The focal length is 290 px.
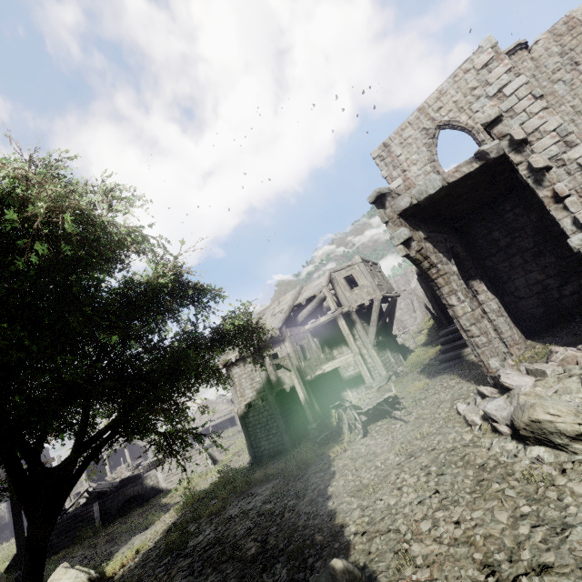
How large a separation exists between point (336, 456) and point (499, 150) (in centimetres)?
1072

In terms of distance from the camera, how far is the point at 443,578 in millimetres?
3930

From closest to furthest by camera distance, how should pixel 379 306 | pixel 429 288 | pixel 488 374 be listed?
pixel 488 374 → pixel 379 306 → pixel 429 288

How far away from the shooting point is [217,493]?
1341cm

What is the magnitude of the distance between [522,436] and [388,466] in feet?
11.3

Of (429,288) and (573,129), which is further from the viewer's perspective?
(429,288)

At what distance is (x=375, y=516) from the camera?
5.96 meters

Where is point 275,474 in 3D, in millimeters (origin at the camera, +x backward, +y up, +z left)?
(-12117, -7630, 625)

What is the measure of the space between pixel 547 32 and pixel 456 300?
10696 mm

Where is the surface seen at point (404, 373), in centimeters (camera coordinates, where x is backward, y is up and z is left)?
(-1780, -503, -692)

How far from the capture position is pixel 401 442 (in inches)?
338

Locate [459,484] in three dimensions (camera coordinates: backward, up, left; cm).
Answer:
(-552, -367, -320)

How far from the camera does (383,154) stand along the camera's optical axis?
14.8 m

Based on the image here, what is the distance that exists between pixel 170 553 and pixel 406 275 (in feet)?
174

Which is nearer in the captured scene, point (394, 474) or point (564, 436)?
point (564, 436)

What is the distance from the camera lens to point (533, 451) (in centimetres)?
517

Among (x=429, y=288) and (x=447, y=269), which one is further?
(x=429, y=288)

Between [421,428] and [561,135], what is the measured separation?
11.1m

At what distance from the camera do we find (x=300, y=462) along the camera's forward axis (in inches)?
435

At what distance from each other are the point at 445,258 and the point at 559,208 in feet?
10.1

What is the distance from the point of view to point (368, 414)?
11219 mm

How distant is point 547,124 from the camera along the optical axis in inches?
408

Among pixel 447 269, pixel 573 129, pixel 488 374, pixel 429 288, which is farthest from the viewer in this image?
pixel 429 288
